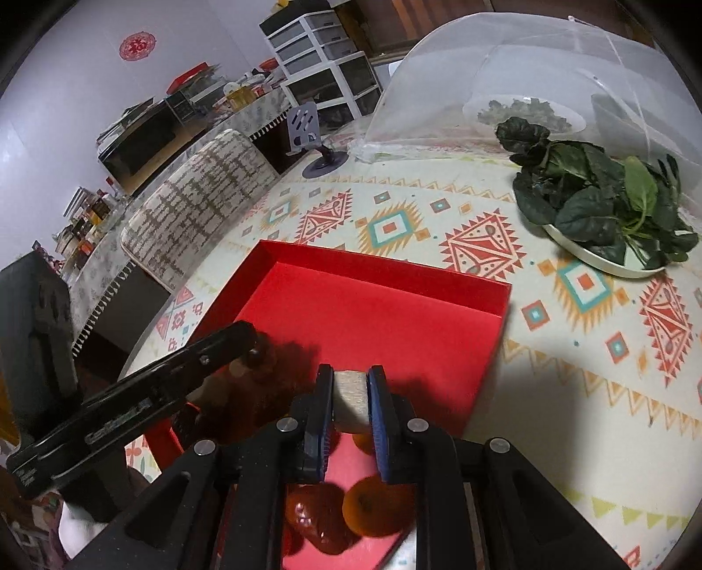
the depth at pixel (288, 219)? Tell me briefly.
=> 33.8 centimetres from the camera.
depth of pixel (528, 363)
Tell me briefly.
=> It's 13.6 centimetres away.
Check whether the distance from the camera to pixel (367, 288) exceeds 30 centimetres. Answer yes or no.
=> no
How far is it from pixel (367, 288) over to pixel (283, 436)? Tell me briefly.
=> ~15.6 centimetres
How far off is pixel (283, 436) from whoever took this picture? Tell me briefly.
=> It's about 7.1 centimetres away.
